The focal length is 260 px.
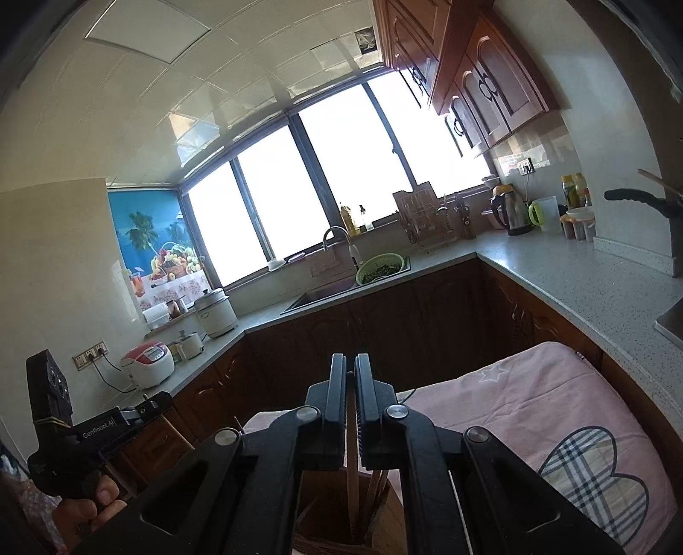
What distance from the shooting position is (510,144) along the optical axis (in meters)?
1.086

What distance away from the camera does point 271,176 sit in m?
1.833

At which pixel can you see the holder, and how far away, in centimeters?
[325,500], 18.9 centimeters

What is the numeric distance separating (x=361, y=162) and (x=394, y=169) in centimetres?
23.3

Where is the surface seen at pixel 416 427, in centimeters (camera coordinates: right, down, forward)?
(2.1, 4.1, 7.1)

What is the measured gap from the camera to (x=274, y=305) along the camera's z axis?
6.098 ft

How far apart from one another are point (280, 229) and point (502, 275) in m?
1.588

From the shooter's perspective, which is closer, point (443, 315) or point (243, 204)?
point (443, 315)

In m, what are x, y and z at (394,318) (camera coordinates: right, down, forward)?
(0.228, 0.125, 1.241)

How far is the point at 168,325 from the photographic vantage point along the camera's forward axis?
1.422 metres

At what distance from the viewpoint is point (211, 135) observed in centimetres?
156.9

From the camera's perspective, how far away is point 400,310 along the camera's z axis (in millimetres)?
1226

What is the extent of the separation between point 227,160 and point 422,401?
7.262 ft

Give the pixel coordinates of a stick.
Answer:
(351, 431)

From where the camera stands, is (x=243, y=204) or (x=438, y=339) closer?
(x=438, y=339)

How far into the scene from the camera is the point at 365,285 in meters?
1.296

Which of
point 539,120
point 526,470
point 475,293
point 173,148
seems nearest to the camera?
point 526,470

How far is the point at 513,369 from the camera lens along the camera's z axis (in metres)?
0.392

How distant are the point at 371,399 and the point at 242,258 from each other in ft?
7.098
